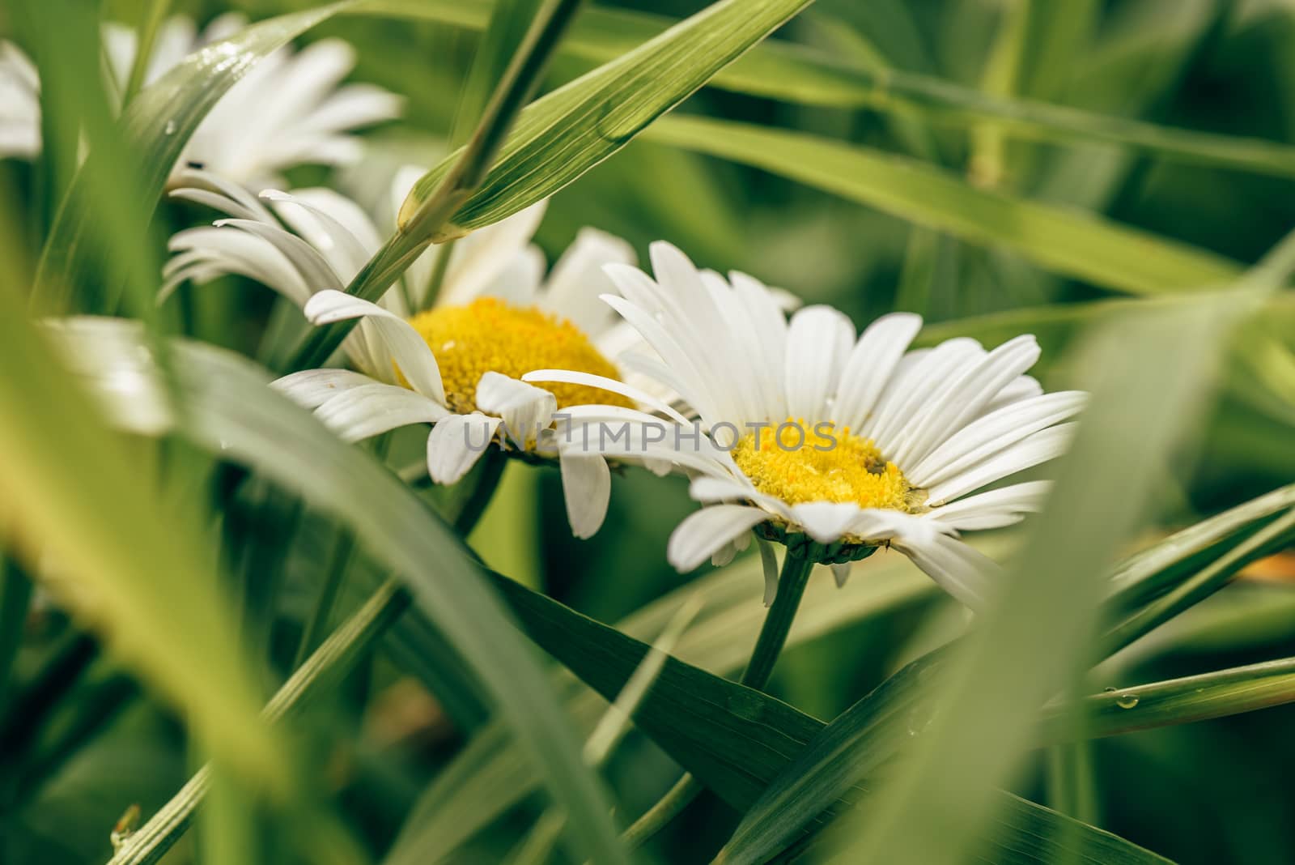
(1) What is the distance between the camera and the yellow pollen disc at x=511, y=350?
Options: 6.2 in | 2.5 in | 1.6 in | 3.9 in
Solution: 3.9 in
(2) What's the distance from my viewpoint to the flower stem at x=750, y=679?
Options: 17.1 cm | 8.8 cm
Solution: 8.8 cm
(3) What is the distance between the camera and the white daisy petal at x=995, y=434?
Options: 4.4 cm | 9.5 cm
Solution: 9.5 cm
